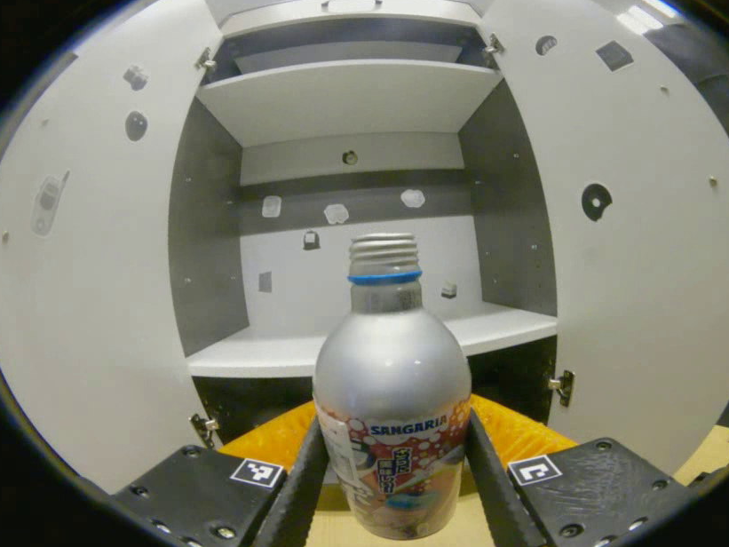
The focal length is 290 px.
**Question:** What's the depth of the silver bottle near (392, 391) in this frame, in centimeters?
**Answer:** Depth: 8.1 centimetres.

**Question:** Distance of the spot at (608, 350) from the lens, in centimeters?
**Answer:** Maybe 19.1 centimetres.

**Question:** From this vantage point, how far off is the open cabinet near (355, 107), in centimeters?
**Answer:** 42.8 centimetres.

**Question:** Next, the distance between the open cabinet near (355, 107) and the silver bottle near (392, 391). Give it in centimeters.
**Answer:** 51.5 centimetres or so.

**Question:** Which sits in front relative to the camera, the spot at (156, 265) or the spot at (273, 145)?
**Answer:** Going with the spot at (156, 265).

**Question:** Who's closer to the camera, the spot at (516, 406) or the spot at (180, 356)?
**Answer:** The spot at (180, 356) is nearer.

